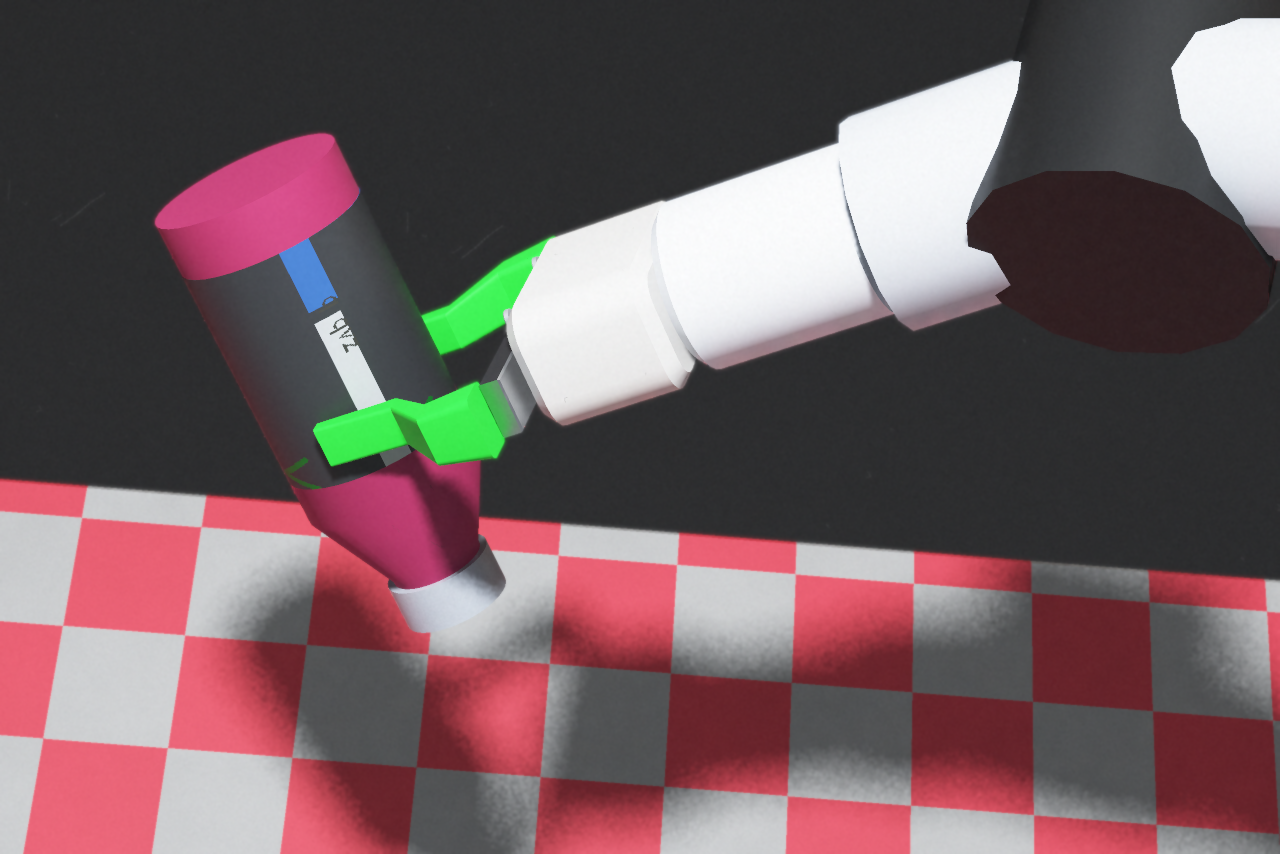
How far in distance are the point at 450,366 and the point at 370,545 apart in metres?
1.35

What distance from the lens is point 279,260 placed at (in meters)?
0.72

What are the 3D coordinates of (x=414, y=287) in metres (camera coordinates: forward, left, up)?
(2.134, 0.170, 0.105)

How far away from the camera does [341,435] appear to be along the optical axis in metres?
0.73

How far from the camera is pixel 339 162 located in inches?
28.92

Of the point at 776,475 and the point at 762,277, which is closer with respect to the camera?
the point at 762,277

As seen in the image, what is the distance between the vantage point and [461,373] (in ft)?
6.89

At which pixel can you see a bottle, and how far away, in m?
(331, 356), 0.732 m

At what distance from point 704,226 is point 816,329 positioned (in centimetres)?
3.8

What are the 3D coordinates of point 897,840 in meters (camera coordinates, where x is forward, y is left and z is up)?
(1.007, -0.091, -0.147)

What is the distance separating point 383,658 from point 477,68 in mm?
1261

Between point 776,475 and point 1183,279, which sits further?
point 776,475

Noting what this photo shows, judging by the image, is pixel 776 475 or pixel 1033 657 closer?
pixel 1033 657

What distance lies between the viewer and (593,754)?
1016 millimetres

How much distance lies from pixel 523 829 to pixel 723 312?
34.5cm

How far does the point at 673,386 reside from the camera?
2.340 feet

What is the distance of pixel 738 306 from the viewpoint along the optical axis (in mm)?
706

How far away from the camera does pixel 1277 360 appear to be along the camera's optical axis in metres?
2.15
